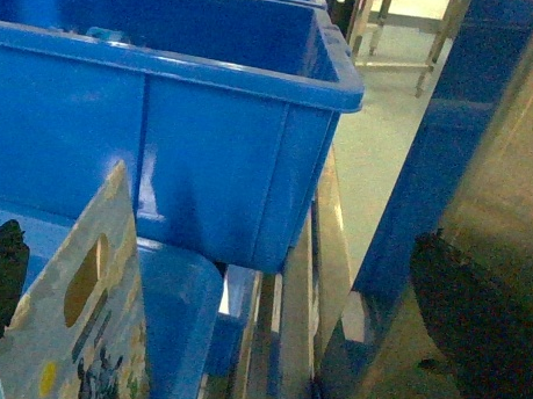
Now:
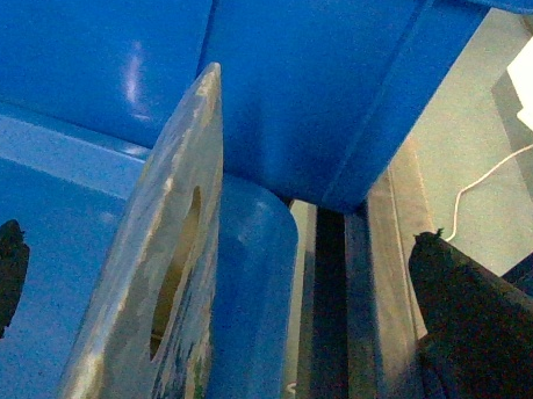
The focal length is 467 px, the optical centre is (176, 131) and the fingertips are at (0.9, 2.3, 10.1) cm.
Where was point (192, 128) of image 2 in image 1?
[96, 197]
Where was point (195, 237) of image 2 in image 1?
[106, 267]
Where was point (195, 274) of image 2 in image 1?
[113, 297]
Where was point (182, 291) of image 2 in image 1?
[97, 299]
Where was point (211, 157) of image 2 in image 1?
[117, 217]
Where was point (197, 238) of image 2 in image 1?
[109, 269]
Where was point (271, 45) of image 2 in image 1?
[189, 146]
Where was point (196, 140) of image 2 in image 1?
[100, 205]
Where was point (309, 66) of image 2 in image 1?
[218, 160]
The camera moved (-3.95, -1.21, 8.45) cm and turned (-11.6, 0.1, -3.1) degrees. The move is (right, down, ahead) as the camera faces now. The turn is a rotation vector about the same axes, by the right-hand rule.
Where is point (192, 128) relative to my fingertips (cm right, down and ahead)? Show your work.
In image 1: (96, 197)
Lens distortion: small
Without the rotation = (96, 197) rotated by (11.6, -0.1, 3.1) degrees = (95, 98)
Shift in x = 95 - 192 = -97 px
Pixels from centre = 95 - 176 = -81 px
Depth = (focal length * move right - pixels from centre * move ahead) / shift = (467 * (-3.95) - (-81) * 8.45) / (-97) = (-1844.65 - (-684.45)) / (-97) = -1160.2 / (-97) = 12.0 cm
Right of the camera = (x - centre x) * depth / focal length = (192 - 176) * 12.0 / 467 = 0.4 cm
Down from the camera = (y - centre y) * depth / focal length = (128 - 131) * 12.0 / 467 = -0.1 cm
From the fingertips = (right, down, depth) - fingertips = (0.4, -0.1, 12.0) - (0.9, 2.3, 10.1) = (-0.5, -2.4, 1.9) cm
If I closed now, would that point be between the fingertips? no
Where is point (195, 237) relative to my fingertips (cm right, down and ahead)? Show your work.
In image 1: (106, 267)
Lens distortion: small
Without the rotation = (106, 267) rotated by (11.6, -0.1, 3.1) degrees = (103, 165)
Shift in x = 103 - 195 = -92 px
Pixels from centre = 103 - 176 = -73 px
Depth = (focal length * move right - pixels from centre * move ahead) / shift = (467 * (-3.95) - (-73) * 8.45) / (-92) = (-1844.65 - (-616.85)) / (-92) = -1227.8 / (-92) = 13.3 cm
Right of the camera = (x - centre x) * depth / focal length = (195 - 176) * 13.3 / 467 = 0.5 cm
Down from the camera = (y - centre y) * depth / focal length = (237 - 131) * 13.3 / 467 = 3.0 cm
From the fingertips = (right, down, depth) - fingertips = (0.5, 3.0, 13.3) - (0.9, 2.3, 10.1) = (-0.4, 0.7, 3.2) cm
If I closed now, would that point be between the fingertips? no
